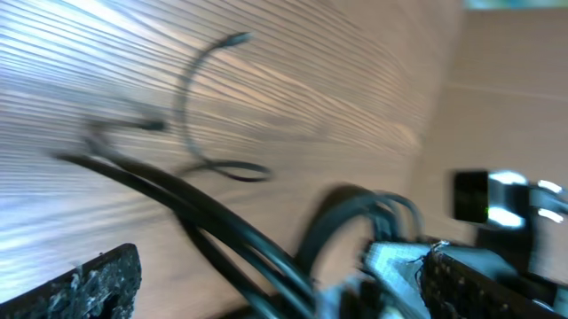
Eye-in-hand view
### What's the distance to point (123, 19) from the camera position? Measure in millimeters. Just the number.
235

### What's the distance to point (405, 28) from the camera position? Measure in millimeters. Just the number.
586

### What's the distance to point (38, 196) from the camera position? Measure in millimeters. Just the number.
230

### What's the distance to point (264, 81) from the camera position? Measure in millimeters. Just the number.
364

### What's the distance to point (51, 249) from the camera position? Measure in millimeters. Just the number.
249

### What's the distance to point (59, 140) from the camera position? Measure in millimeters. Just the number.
229

